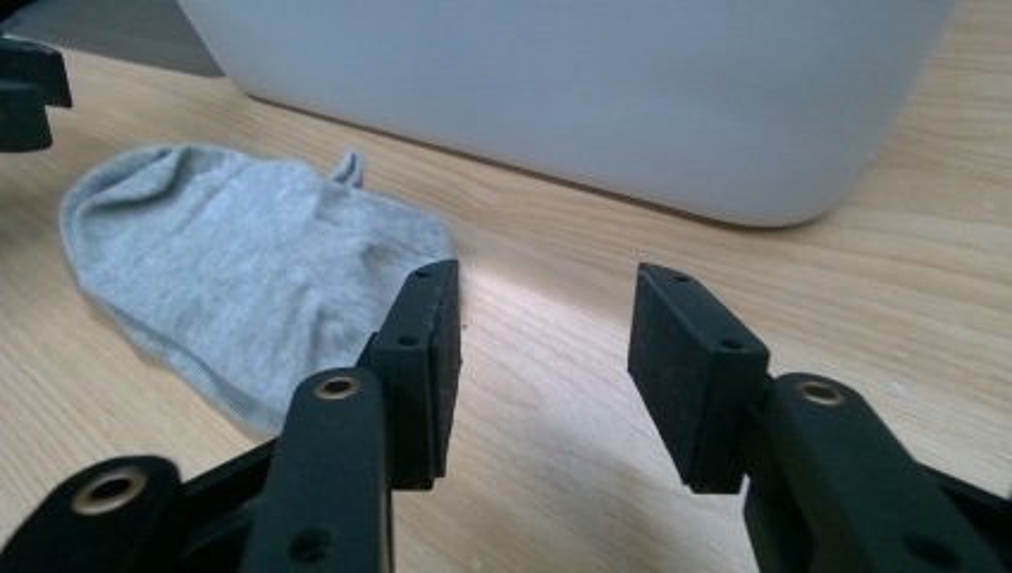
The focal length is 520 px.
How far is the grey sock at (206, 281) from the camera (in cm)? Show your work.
Real size ≈ 8.2 cm
Edges: (146, 348), (308, 169)
Size in pixels = √((308 − 146)² + (348 − 169)²) = 241 px
Depth = focal length × real size / size in pixels = 520 × 8.2 / 241 = 17.7 cm
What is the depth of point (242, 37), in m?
0.224
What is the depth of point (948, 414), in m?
0.117
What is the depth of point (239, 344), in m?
0.154
